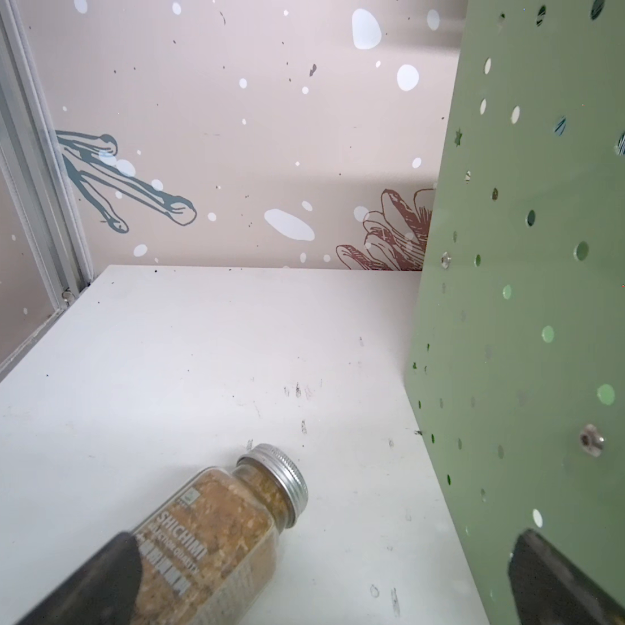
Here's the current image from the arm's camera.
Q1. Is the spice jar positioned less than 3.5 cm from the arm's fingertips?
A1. no

